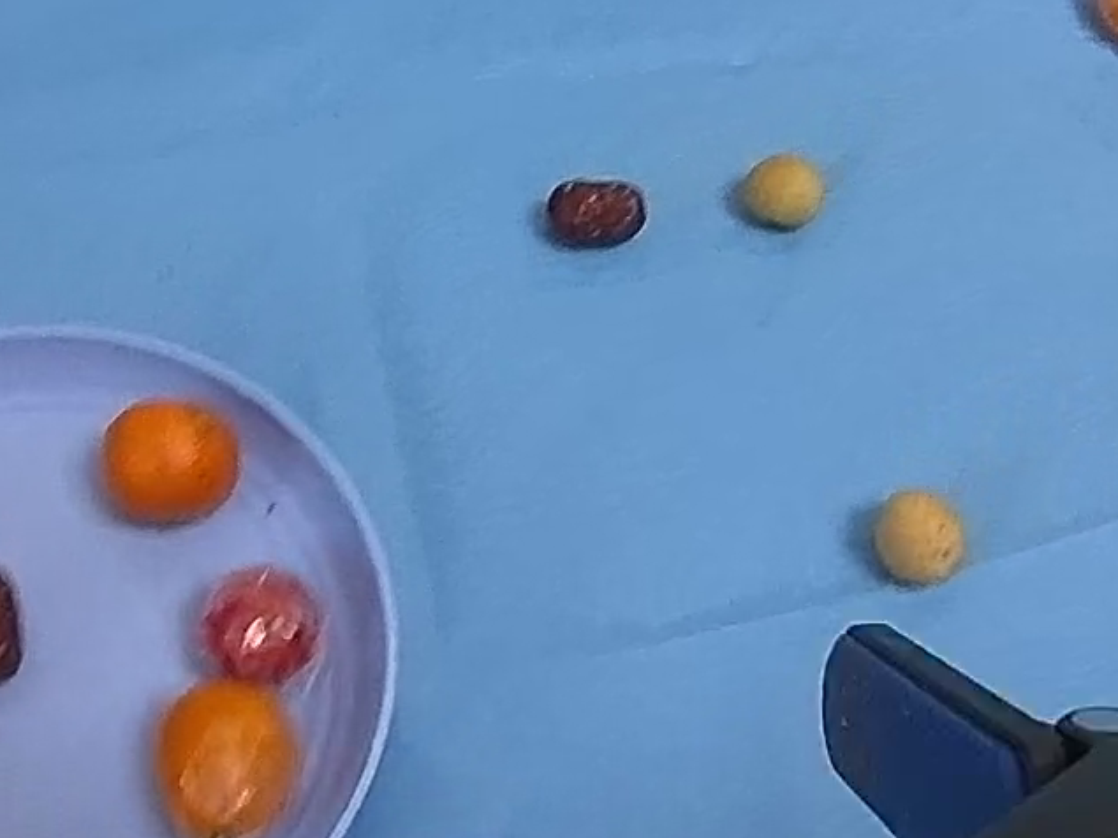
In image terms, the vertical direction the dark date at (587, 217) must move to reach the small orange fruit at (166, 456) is down.
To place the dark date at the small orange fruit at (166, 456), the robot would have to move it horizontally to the left in the image.
